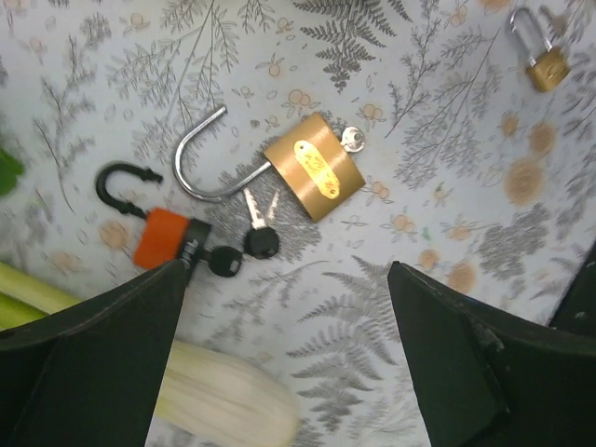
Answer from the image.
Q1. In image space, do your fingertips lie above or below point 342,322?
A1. Above

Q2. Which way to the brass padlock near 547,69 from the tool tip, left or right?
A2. Right

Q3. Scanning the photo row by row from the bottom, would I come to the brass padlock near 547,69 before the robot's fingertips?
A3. No

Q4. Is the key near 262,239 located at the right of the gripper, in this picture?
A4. No

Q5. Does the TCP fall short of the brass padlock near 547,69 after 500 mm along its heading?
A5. No

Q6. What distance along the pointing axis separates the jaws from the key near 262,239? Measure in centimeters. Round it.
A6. 8 cm

